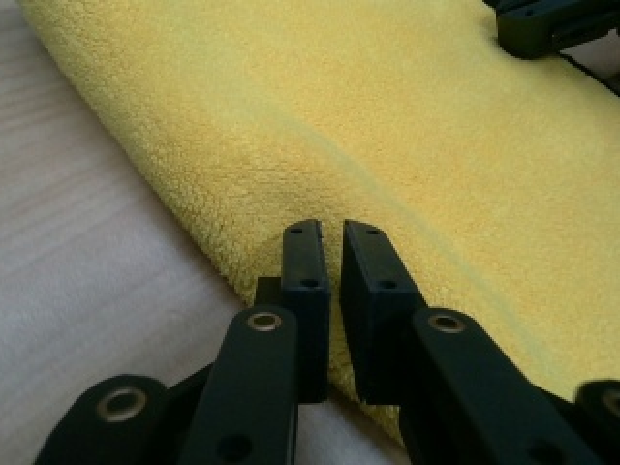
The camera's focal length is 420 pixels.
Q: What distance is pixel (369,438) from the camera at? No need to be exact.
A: 0.10 m, roughly.
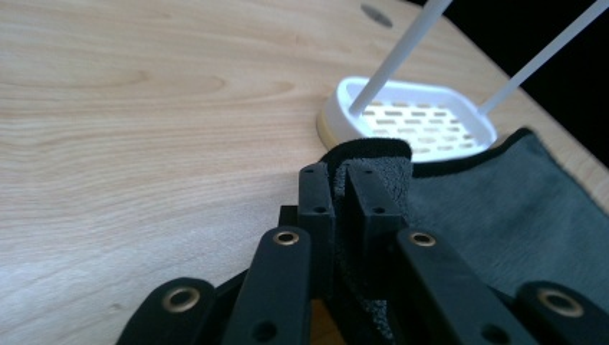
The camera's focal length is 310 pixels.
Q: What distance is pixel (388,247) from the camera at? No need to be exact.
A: 0.08 m, roughly.
